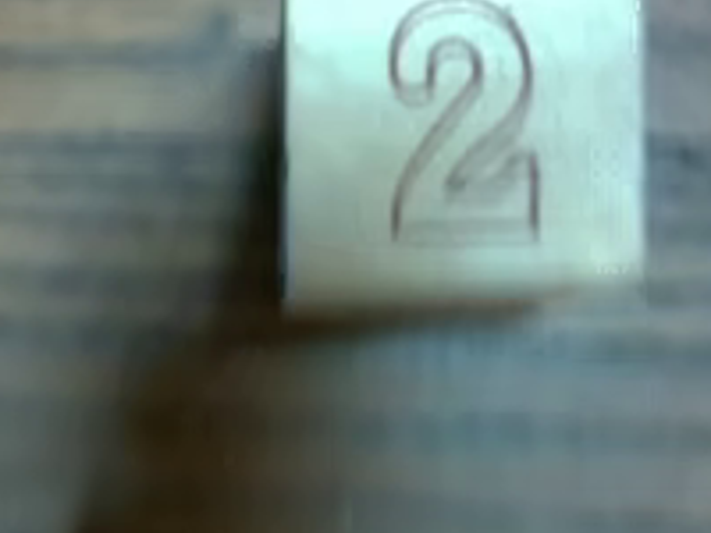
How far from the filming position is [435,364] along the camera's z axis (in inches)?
5.21

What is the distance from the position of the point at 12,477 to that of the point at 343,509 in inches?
1.49

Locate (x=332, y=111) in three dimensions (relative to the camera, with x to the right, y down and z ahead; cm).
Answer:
(-0.2, -1.3, 10.3)

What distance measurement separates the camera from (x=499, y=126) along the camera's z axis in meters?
0.104

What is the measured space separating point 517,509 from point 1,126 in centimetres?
7.3

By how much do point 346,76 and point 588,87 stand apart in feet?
0.066

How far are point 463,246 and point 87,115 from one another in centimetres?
5.2

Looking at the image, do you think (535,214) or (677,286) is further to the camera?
(677,286)

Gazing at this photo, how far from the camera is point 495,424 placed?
0.434ft

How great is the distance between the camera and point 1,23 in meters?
0.132

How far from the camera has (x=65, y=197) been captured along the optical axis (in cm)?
13.1

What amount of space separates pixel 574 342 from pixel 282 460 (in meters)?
0.034

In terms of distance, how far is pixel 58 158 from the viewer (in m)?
0.131

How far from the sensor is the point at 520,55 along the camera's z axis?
0.342 feet

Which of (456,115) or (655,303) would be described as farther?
(655,303)

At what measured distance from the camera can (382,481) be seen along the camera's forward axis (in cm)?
13.1

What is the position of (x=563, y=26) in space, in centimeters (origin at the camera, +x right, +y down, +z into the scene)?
(1.7, -2.0, 10.5)

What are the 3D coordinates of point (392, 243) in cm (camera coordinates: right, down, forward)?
(0.3, -0.2, 10.2)

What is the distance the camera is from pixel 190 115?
0.435 ft
